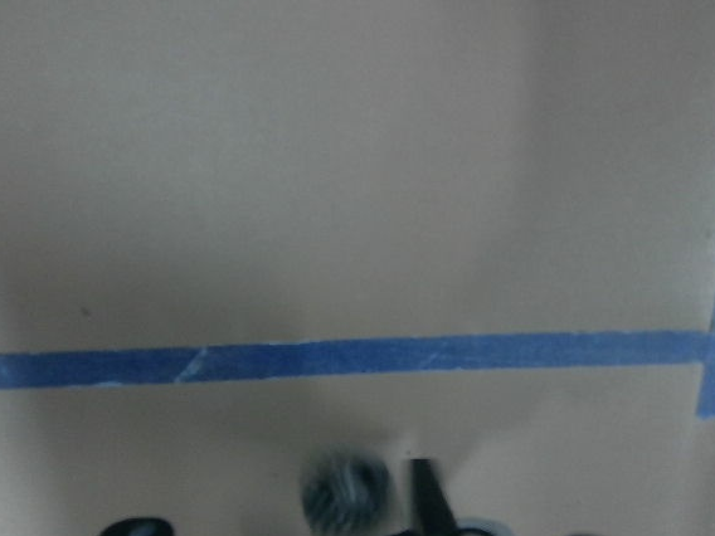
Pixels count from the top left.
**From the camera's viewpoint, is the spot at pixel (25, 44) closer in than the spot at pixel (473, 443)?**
yes

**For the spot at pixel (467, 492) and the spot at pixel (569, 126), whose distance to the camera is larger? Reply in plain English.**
Comparing how far the spot at pixel (467, 492) and the spot at pixel (569, 126) are from the camera, the farther is the spot at pixel (467, 492).

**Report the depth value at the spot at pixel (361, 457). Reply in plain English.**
From where the picture was taken, the spot at pixel (361, 457) is about 15.9 centimeters away.

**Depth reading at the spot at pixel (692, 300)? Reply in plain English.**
From the viewpoint of this photo, the spot at pixel (692, 300) is 14.7 centimeters away.

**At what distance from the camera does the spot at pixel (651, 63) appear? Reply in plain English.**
From the look of it, the spot at pixel (651, 63) is 13.1 centimeters from the camera.

